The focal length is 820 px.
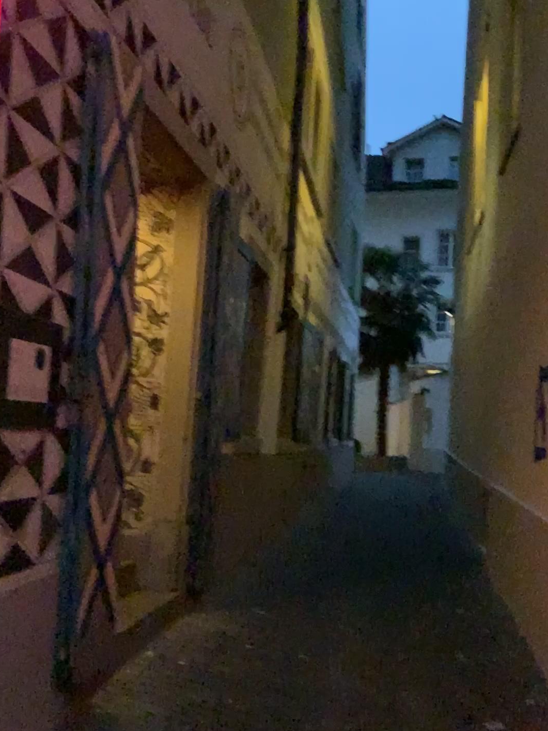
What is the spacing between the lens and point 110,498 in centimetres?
350

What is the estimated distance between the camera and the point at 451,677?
4.09 metres

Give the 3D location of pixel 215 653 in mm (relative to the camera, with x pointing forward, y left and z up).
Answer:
(4383, 319, -1560)

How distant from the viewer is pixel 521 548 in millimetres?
4853

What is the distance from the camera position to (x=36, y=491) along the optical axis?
3010 mm

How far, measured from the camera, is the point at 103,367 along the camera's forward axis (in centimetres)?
346

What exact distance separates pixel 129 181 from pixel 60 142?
16.8 inches

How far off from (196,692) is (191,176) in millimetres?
2823

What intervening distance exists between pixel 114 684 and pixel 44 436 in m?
1.38

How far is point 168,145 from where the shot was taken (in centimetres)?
448

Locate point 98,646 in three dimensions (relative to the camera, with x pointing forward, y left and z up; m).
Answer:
(3.49, 0.75, -1.20)

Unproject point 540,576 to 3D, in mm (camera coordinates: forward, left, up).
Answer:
(4303, -1427, -1128)

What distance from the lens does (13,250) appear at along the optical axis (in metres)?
2.81

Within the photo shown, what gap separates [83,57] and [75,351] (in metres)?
1.14

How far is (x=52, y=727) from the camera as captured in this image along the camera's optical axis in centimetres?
314

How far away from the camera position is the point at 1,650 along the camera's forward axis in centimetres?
276
